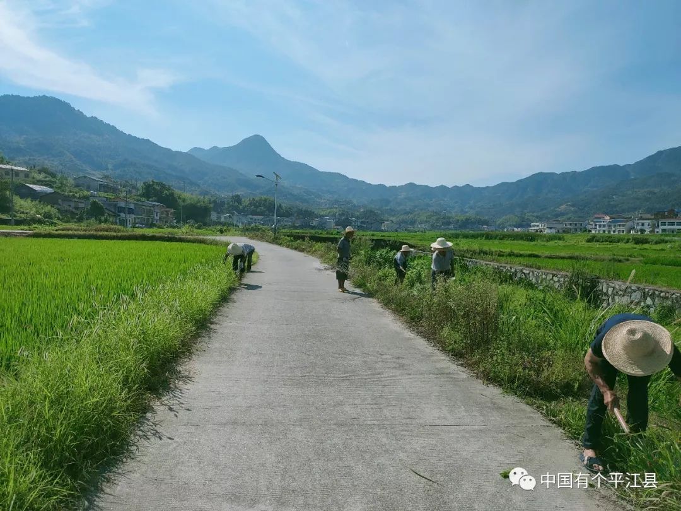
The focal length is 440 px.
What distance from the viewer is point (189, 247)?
22938 mm

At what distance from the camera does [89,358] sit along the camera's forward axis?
3988 millimetres

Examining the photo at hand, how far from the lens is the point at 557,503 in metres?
2.78

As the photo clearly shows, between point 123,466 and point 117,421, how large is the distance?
487 mm

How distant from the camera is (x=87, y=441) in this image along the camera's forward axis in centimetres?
302

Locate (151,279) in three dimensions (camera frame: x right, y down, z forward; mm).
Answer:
(-4193, 523, 9836)

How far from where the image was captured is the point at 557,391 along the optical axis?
4.57 m

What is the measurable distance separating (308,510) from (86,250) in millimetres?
18701

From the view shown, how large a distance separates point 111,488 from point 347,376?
110 inches

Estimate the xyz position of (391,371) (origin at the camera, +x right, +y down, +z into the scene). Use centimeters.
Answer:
(62, 139, 534)

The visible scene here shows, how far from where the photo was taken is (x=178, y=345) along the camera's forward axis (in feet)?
18.4

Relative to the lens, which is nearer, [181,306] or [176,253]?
[181,306]

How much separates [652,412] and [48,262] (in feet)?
47.3

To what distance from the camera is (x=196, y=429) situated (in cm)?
359

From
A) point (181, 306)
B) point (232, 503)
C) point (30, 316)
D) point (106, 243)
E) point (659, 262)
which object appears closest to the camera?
point (232, 503)

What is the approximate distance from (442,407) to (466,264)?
13.8 m

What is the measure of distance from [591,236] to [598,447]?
191 feet

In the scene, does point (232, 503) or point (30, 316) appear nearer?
point (232, 503)

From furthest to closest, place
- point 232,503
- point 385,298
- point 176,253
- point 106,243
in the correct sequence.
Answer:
point 106,243, point 176,253, point 385,298, point 232,503

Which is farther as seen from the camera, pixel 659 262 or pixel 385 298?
pixel 659 262

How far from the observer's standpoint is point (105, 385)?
3602 millimetres

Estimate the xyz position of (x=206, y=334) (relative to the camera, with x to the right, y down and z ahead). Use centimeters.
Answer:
(-204, 120, 676)

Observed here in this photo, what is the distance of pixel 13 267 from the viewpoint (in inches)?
436
